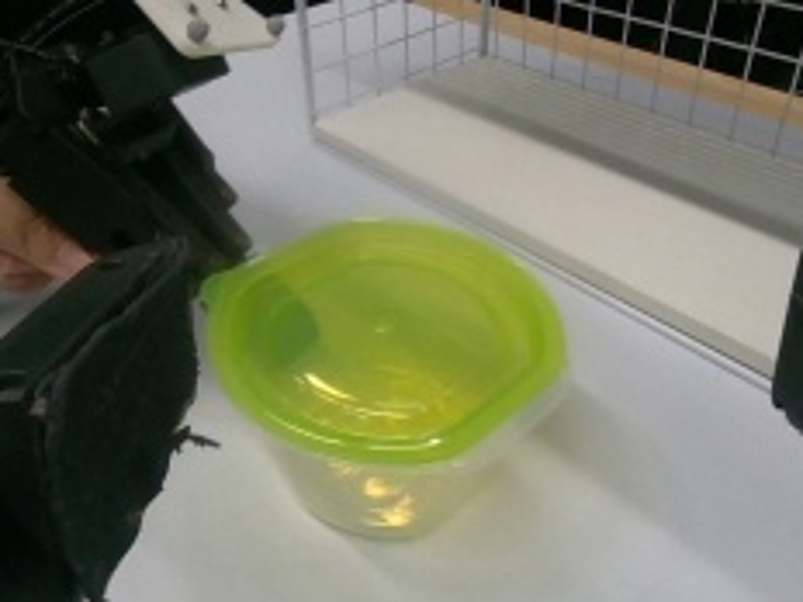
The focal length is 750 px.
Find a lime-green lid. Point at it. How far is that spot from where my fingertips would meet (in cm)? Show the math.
Where the fingertips would meet: at (469, 306), depth ≈ 11.2 cm
Lime-green lid: at (389, 337), depth ≈ 23.7 cm
Forward = object depth - fingertip depth = 23.7 - 11.2 = 12.5 cm
Right of the fingertips ≈ -1.5 cm
Down from the fingertips ≈ 1.9 cm
Total distance = √(forward² + right² + down²) = √(12.5² + (-1.5)² + 1.9²) = 12.7 cm
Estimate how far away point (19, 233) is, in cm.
26.9
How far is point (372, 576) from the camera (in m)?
0.228
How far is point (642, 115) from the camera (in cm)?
45.0
